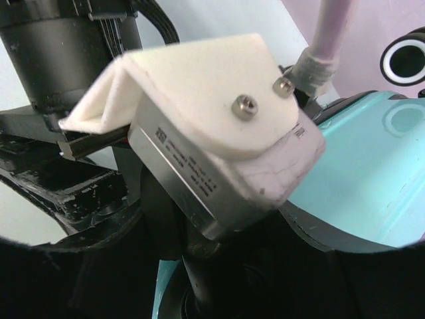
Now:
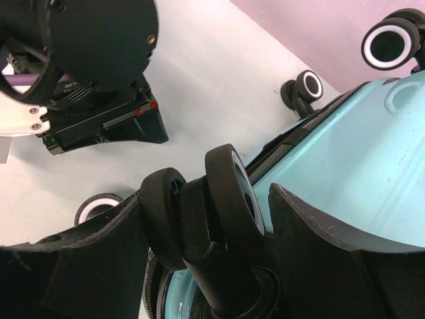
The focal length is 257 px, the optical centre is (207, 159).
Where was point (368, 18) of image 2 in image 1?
[389, 19]
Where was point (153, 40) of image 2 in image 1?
moved
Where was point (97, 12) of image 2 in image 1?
moved
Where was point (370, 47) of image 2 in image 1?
[390, 60]
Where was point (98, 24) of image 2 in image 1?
moved
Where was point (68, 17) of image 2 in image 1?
moved
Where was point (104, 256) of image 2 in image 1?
on the gripper
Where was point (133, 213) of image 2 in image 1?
on the gripper
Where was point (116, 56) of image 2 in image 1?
moved
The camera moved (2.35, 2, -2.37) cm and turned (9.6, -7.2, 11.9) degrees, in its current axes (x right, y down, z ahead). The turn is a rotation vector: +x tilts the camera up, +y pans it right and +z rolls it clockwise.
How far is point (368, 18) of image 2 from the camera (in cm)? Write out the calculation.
In image 1: (389, 19)
Lens distortion: too large to triangulate
Depth ≈ 43.7 cm
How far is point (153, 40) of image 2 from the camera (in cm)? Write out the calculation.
In image 1: it moved, so can't triangulate
Depth ≈ 14.0 cm
